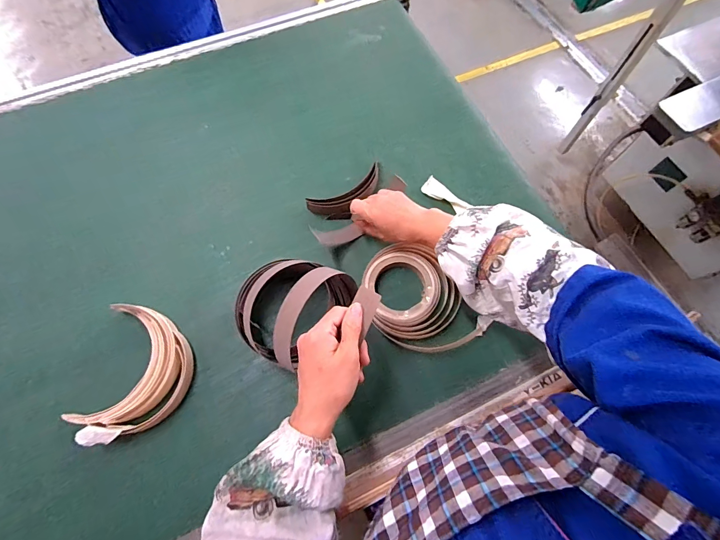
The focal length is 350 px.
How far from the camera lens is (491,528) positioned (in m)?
0.23

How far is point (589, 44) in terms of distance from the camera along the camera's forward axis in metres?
1.96

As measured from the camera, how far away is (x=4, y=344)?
0.55 metres

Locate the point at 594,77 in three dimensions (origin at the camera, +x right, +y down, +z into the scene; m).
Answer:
(1.353, -1.108, 1.900)

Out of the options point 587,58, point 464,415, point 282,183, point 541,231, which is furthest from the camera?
point 587,58

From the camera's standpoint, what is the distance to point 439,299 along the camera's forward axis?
51.2 cm

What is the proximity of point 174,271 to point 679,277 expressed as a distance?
6.204 feet

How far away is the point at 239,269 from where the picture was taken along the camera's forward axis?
57.7 centimetres

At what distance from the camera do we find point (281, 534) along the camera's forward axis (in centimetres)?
30.6

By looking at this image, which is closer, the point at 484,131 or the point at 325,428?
the point at 325,428

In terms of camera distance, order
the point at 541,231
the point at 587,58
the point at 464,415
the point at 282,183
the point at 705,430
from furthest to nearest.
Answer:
1. the point at 587,58
2. the point at 282,183
3. the point at 464,415
4. the point at 541,231
5. the point at 705,430

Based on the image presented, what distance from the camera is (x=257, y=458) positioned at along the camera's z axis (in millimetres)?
323

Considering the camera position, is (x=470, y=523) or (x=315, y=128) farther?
(x=315, y=128)

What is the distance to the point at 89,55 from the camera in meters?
2.12

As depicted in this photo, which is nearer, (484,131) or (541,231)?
(541,231)

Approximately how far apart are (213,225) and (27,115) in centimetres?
42.4

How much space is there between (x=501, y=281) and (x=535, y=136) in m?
1.68

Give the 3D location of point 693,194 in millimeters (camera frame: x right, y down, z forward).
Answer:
(1204, -272, 1190)

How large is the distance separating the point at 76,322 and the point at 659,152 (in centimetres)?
177.1

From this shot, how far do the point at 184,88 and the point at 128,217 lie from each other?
0.900 feet

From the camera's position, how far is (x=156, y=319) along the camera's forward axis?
51.6 cm

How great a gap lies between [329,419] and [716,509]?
25.9 cm

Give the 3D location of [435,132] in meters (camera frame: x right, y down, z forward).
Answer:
(0.139, -0.252, 0.623)
